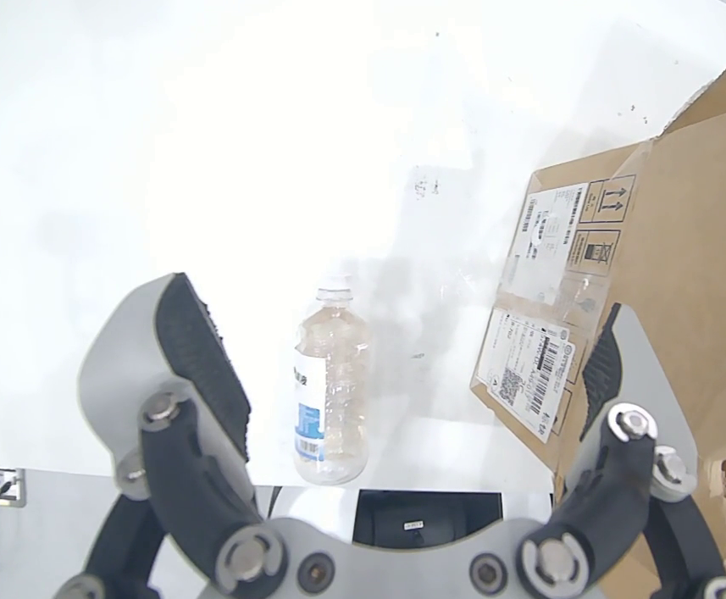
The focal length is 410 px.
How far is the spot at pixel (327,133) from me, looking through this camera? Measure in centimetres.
About 36.7 cm from the camera.
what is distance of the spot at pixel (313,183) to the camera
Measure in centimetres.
Depth: 37.3 cm.
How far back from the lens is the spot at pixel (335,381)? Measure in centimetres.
Roughly 33.5 cm from the viewpoint.
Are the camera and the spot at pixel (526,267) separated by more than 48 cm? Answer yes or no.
no
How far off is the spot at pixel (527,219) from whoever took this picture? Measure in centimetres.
I'd estimate 37.9 cm.
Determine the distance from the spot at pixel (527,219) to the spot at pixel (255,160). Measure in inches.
About 10.2 in.
